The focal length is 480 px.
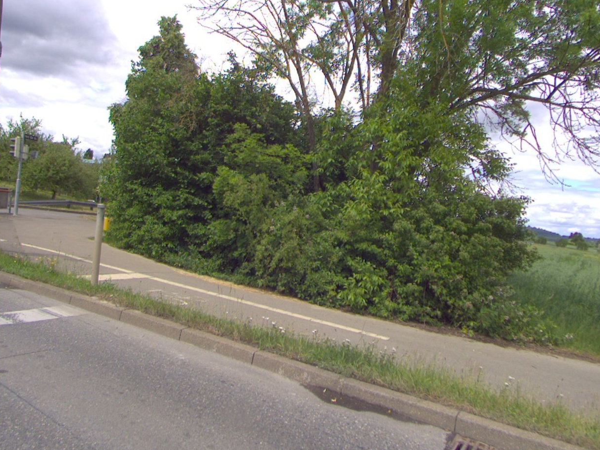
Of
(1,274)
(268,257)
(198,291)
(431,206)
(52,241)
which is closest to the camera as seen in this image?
(1,274)

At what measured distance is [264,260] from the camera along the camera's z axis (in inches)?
431

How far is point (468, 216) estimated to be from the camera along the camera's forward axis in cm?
1023

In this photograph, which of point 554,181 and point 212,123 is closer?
point 554,181

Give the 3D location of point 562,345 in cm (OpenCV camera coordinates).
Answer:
(517, 227, 981)

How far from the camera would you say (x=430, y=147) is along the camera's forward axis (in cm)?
1149

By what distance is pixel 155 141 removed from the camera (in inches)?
558

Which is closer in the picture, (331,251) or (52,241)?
(331,251)

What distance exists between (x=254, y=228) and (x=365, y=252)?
105 inches

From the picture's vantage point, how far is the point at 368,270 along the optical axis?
1017cm

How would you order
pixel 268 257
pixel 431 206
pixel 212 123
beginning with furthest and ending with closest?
pixel 212 123 > pixel 268 257 > pixel 431 206

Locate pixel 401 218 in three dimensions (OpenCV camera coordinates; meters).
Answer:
(2.57, -0.17, 12.54)

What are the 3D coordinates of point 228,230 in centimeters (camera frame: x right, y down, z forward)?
(-183, 13, 1219)

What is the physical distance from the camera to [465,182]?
1027cm

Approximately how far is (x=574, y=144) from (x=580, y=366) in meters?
5.45

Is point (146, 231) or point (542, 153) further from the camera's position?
point (146, 231)

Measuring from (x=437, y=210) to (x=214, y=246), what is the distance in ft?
18.1

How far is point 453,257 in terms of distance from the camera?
34.4 feet

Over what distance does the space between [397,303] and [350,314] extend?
1.30 meters

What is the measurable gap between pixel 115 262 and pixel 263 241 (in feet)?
12.4

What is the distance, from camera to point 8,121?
154ft

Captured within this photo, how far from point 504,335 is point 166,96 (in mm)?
10362

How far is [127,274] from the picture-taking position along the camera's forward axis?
1008 centimetres
